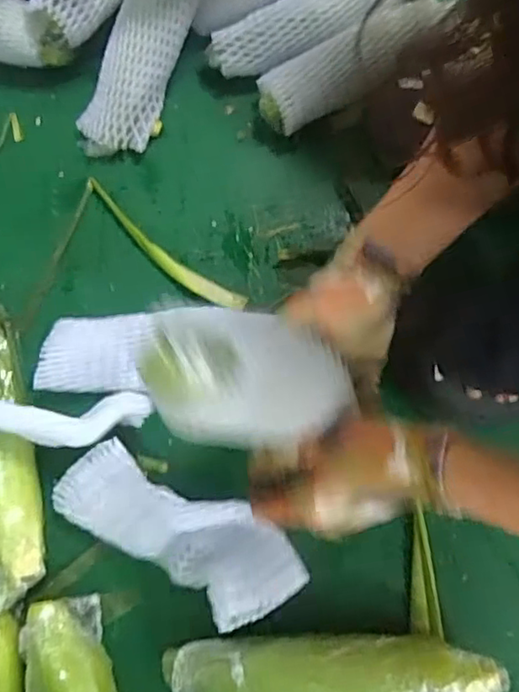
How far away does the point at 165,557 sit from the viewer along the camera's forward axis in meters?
0.52

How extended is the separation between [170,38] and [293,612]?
20.50 inches

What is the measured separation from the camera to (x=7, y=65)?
0.58 meters

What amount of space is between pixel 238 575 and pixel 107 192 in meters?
0.36

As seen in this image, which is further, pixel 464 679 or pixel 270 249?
pixel 270 249

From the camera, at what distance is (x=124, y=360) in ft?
1.74

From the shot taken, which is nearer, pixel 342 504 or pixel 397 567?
pixel 342 504

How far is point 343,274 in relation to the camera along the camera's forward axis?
0.42 meters

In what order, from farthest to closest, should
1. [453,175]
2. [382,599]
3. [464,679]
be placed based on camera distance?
[382,599] → [464,679] → [453,175]

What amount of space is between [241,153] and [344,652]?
1.427 ft

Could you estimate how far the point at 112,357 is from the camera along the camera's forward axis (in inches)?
20.84

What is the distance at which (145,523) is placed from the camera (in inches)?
19.71

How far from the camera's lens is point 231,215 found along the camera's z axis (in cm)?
56.8

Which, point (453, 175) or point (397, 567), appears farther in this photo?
point (397, 567)

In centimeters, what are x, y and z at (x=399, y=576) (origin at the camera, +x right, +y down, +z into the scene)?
(11.5, 17.5, 51.7)

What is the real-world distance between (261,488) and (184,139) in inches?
13.90

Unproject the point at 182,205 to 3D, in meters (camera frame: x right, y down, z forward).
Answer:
(-0.078, -0.147, 0.573)

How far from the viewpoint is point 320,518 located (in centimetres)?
39.9

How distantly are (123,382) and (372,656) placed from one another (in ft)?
0.92

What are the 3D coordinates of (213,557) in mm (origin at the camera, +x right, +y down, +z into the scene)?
(-34, 156, 505)

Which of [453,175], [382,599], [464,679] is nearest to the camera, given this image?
[453,175]

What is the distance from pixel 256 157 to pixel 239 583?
379 mm

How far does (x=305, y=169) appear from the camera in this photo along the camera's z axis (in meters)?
0.57
